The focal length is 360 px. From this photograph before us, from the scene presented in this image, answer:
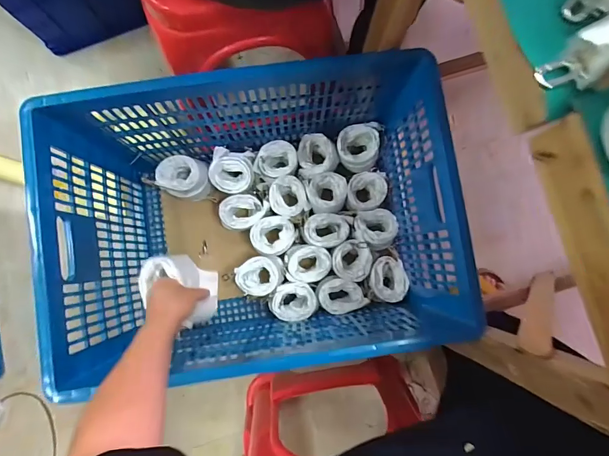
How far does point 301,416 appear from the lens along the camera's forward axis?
3.100 feet

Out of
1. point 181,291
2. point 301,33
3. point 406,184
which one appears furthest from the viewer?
point 406,184

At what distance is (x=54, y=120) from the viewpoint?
589 mm

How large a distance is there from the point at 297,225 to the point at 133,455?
66.7 centimetres

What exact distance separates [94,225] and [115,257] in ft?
0.30

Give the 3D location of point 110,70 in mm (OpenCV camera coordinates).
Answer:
(-555, -453, 1018)

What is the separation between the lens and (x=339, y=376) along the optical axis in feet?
2.68

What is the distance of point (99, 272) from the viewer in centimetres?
69.1

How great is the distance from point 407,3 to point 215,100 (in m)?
0.35

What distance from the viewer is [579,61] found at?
0.26 meters

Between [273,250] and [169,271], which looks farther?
[273,250]

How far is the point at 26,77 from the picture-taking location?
0.98m

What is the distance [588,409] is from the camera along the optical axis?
35.4 centimetres

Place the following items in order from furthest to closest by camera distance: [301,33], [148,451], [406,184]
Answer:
1. [406,184]
2. [301,33]
3. [148,451]

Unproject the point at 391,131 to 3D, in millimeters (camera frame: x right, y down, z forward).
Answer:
(199, -222, 817)

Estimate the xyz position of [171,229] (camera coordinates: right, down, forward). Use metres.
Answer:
(-0.347, 0.003, 0.929)

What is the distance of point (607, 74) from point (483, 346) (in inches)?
16.20

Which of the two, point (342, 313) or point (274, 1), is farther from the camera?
point (342, 313)

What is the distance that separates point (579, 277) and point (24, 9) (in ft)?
3.91

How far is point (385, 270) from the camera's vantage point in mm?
875

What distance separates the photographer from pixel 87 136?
670mm

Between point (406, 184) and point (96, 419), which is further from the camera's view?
point (406, 184)

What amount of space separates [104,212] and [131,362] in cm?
46.1
